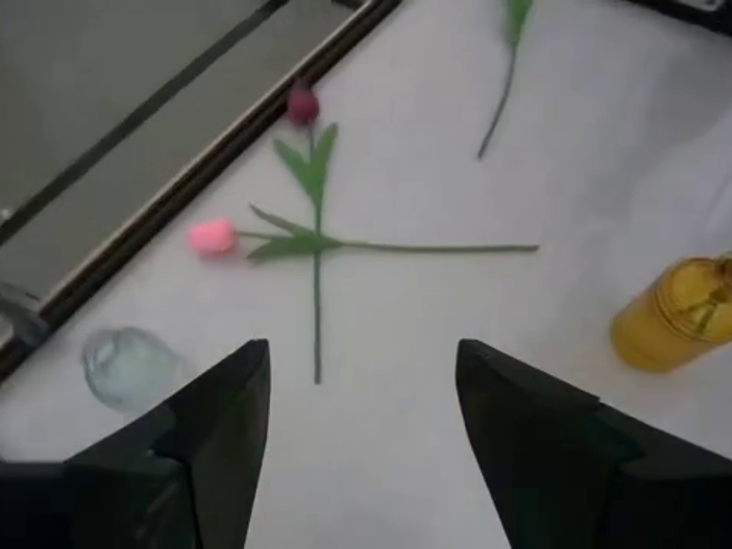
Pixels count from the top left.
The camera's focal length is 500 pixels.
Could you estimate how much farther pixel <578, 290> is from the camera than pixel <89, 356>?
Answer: roughly 16.2 cm
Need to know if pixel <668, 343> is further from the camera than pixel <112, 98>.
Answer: nope
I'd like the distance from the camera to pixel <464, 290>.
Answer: roughly 47.5 cm
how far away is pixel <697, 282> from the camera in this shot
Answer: roughly 36.7 cm
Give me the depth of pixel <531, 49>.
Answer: roughly 62.1 cm
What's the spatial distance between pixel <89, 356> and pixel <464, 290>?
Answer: roughly 32.3 cm
